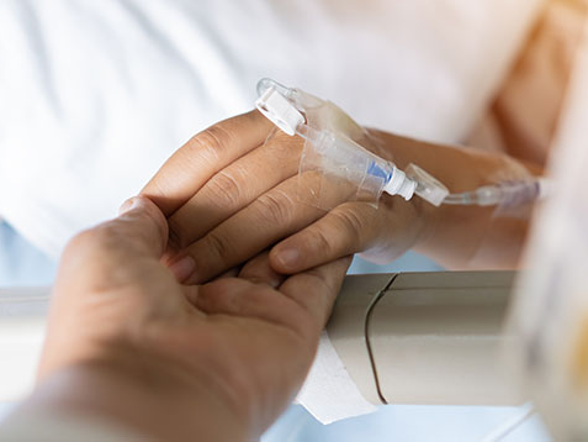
I'd like to know the width of the plastic connector @ (280, 111).
The plastic connector @ (280, 111): about 1.2 centimeters.
